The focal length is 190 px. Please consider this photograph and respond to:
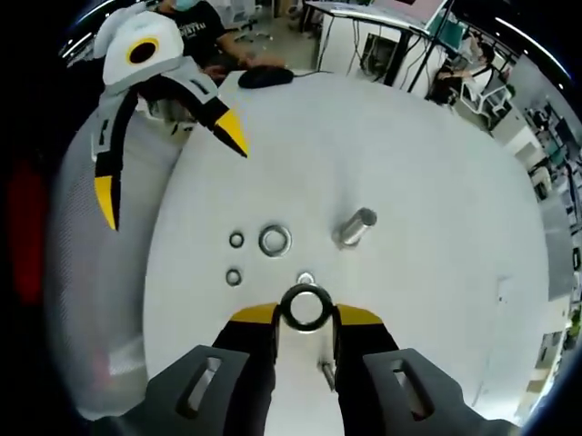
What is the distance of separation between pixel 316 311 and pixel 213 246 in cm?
13.3

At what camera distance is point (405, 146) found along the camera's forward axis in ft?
0.880

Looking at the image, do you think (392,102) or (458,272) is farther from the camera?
(392,102)

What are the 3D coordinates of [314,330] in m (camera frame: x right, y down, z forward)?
(0.011, 0.074, 0.118)

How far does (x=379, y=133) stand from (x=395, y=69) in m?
0.529

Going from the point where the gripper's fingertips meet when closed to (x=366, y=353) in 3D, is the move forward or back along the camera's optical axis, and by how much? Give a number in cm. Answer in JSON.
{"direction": "back", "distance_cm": 6.8}

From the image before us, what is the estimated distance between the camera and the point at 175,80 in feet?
0.383

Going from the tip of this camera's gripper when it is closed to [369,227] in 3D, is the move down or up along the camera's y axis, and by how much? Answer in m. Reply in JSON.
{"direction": "up", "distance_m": 0.057}

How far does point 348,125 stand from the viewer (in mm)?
273

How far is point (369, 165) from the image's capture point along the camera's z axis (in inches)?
9.79

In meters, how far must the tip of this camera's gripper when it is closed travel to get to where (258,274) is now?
0.083

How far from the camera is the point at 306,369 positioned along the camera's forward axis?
0.162 m

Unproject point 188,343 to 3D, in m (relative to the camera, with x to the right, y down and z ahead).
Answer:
(-0.125, 0.139, 0.162)

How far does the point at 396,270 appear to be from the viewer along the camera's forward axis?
0.662 feet

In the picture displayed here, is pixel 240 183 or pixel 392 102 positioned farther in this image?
pixel 392 102

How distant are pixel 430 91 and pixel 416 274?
2.004m

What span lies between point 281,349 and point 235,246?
0.122 metres

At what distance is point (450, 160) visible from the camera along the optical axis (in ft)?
0.892

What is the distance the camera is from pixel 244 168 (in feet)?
0.780

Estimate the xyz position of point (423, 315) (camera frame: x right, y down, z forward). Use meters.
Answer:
(0.155, 0.116, 0.183)

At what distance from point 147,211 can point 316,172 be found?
0.242 m

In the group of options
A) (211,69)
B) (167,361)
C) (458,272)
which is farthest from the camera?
(211,69)

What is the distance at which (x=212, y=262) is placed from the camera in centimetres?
19.7

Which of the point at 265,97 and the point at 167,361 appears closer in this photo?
the point at 167,361

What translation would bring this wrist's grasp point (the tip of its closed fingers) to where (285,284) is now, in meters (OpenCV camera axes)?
(-0.018, 0.003, 0.067)

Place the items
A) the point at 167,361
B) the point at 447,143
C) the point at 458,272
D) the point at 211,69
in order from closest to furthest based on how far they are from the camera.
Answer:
the point at 167,361
the point at 458,272
the point at 447,143
the point at 211,69

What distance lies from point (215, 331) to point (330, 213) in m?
0.189
